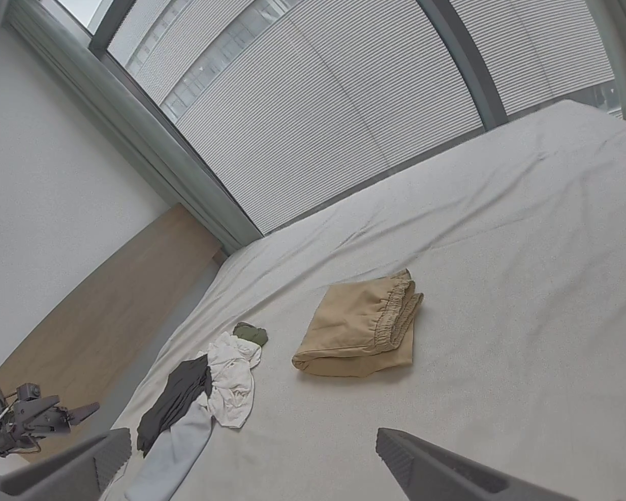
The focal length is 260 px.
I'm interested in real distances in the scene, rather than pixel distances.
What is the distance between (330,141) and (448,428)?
128.0cm

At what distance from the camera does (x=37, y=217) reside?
78.2cm

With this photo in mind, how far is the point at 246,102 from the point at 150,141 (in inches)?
21.84

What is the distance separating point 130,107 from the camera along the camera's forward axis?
1.149m

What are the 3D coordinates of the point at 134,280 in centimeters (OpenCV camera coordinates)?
(-82.6, 11.7, 104.4)

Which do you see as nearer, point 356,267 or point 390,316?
point 390,316

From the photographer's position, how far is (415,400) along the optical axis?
35.0cm

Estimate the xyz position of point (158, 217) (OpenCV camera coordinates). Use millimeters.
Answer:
(-894, -227, 1398)

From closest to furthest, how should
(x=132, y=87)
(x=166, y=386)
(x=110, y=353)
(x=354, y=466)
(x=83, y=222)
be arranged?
(x=354, y=466) → (x=166, y=386) → (x=110, y=353) → (x=83, y=222) → (x=132, y=87)

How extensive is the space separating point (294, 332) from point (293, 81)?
115.5 cm

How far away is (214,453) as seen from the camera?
0.422 metres

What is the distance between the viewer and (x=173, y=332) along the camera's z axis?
3.483 feet

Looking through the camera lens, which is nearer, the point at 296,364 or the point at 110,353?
the point at 296,364

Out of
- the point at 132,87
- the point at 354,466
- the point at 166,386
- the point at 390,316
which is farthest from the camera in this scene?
the point at 132,87

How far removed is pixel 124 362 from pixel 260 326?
658 mm

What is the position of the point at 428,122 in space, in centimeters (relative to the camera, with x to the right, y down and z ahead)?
(54.5, -59.8, 118.5)

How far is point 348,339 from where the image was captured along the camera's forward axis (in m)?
0.443

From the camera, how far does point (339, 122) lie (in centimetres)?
126.1

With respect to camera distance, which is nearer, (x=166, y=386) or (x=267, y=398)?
(x=267, y=398)

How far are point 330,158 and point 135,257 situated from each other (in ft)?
3.586

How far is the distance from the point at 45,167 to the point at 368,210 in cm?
152.8

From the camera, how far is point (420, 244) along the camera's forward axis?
2.166ft

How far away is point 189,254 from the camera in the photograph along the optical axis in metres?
1.383
